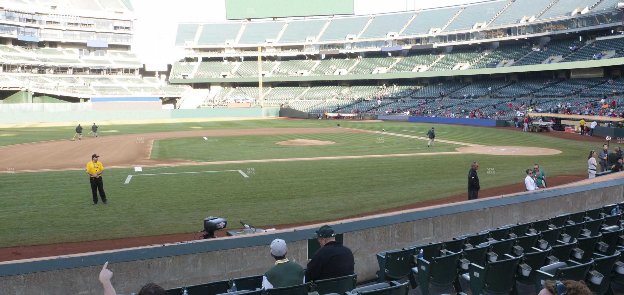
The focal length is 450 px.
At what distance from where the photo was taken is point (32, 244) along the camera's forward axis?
35.6ft

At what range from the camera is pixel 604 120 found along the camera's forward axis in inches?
1539

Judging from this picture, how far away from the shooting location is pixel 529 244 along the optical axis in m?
7.24

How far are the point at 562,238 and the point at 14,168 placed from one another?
2512 centimetres

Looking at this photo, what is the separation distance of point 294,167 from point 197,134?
24041mm

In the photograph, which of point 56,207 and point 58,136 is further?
point 58,136

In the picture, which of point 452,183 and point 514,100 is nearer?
point 452,183

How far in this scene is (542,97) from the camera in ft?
187

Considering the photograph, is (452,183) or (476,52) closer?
(452,183)

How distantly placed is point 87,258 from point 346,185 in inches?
513

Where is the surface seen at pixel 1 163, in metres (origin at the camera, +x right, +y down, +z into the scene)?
(-17.37, 0.89, 25.00)

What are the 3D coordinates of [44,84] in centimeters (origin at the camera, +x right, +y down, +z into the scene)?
(-4305, -1010, 7194)

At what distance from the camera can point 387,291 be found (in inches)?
189

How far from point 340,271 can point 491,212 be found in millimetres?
5084

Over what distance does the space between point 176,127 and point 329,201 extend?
42.3m

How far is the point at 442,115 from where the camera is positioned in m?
62.6

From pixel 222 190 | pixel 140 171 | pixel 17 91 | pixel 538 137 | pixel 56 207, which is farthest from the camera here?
pixel 17 91

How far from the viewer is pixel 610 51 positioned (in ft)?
173

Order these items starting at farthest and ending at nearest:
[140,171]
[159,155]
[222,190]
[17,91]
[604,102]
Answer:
[17,91] > [604,102] > [159,155] > [140,171] > [222,190]

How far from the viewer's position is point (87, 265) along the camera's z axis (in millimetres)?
6074

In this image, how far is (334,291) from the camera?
5.52 metres

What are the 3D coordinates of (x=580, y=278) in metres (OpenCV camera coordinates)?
(3.25, 1.59, 5.43)

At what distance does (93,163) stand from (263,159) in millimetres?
12442
